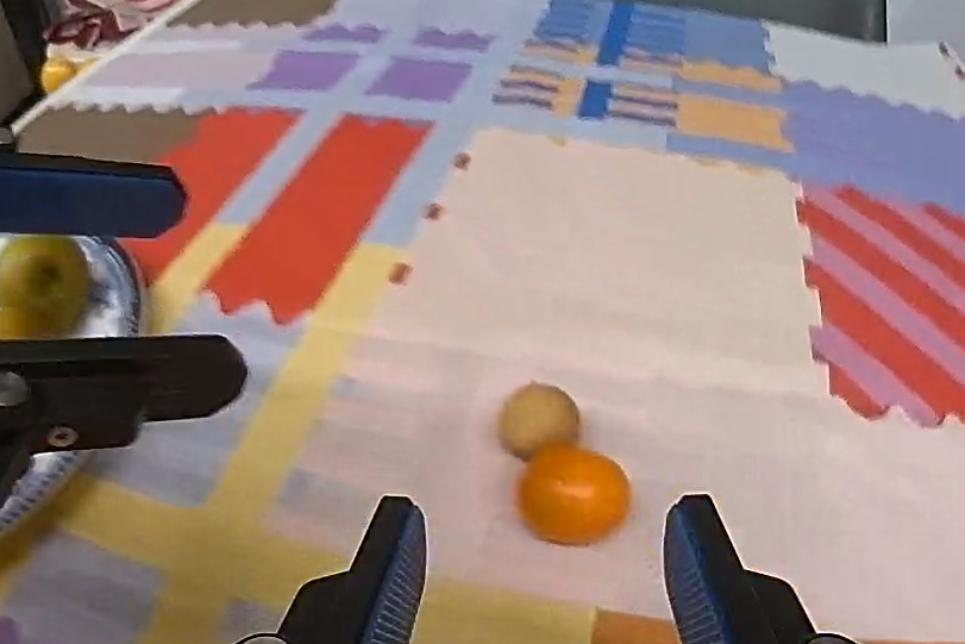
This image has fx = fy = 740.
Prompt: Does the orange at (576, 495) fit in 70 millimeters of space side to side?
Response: Yes

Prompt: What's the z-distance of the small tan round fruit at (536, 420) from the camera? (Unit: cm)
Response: 24.4 centimeters, roughly.

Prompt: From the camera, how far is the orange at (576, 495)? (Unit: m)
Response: Close to 0.220 meters.

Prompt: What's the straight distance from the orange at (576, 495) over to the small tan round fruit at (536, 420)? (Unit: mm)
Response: Straight line: 33 millimeters.

